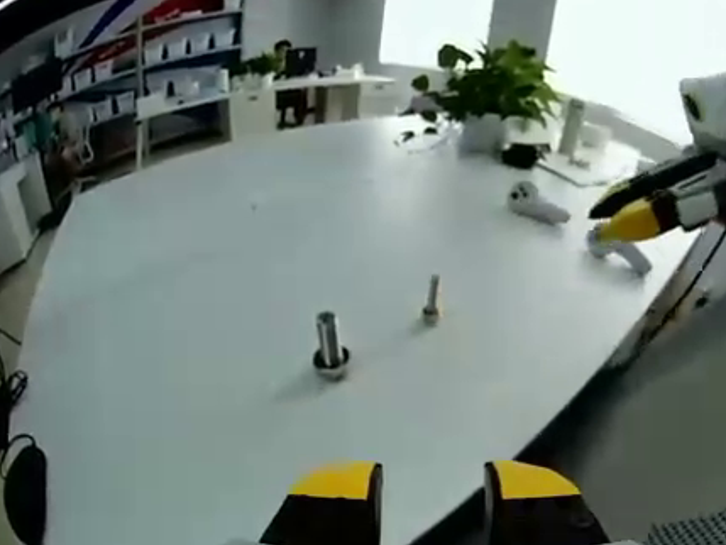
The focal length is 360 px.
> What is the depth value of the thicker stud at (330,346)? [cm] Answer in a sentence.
The thicker stud at (330,346) is at a depth of 31.7 cm.
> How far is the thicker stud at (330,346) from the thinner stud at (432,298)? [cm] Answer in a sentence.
The distance separating the thicker stud at (330,346) and the thinner stud at (432,298) is roughly 14.1 cm.
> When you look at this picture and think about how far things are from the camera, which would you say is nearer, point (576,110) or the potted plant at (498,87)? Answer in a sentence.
Of the potted plant at (498,87) and point (576,110), the one nearer the lens is the potted plant at (498,87).
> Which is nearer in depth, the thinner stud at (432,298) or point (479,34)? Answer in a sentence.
From the camera's viewpoint, the closer of the thinner stud at (432,298) and point (479,34) is the thinner stud at (432,298).
